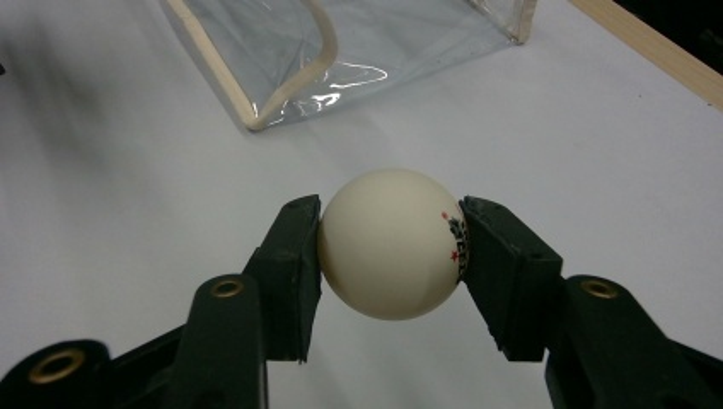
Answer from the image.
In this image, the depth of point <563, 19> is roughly 13.5 in.
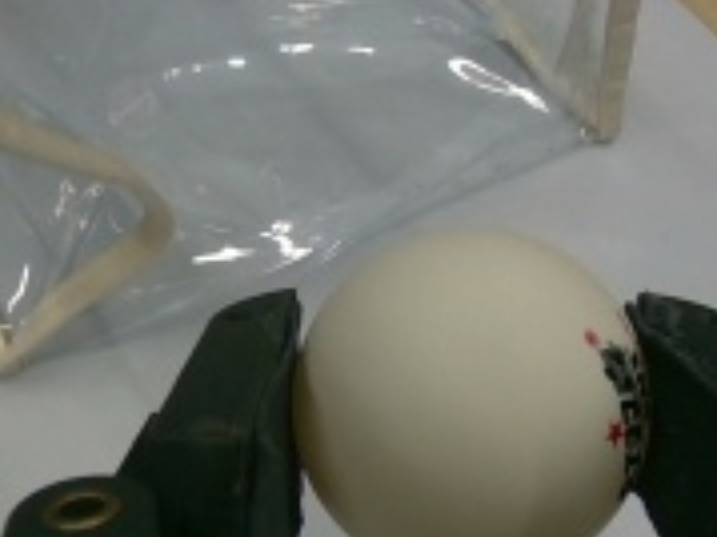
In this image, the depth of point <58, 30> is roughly 13.4 in.
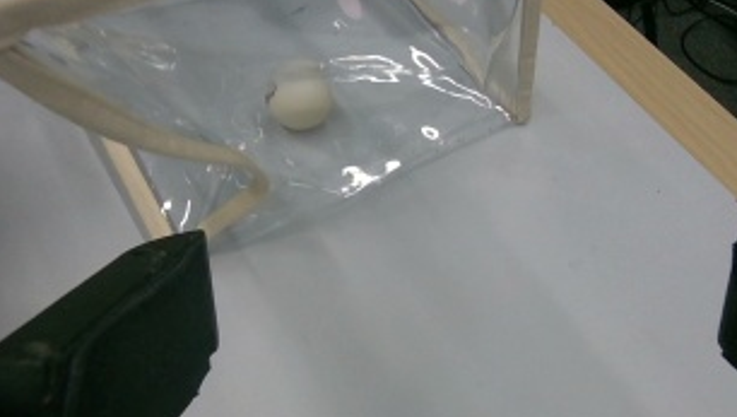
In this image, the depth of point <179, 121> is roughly 13.3 in.
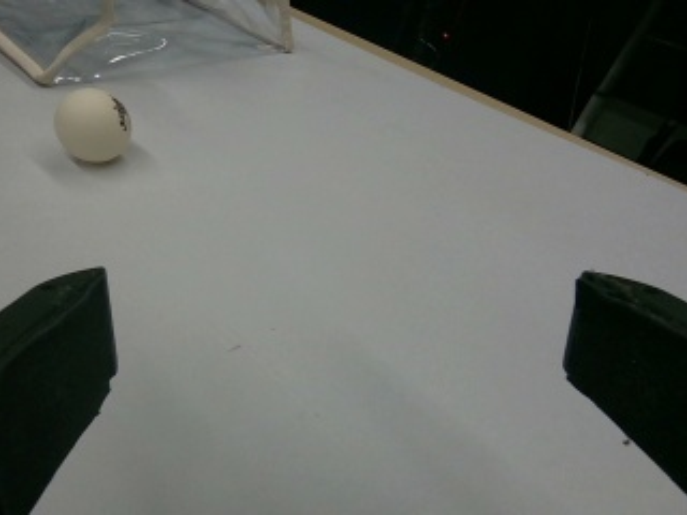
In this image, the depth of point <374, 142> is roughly 13.9 in.
